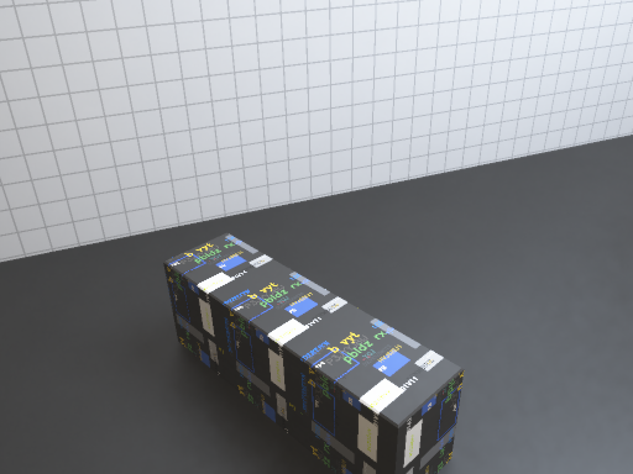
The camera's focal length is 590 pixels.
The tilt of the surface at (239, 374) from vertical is 0 deg.
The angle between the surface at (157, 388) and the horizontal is 0 deg.
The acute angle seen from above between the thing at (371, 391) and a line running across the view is 46 deg.
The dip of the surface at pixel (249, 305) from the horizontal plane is 0 deg.
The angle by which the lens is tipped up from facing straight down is 59 deg.
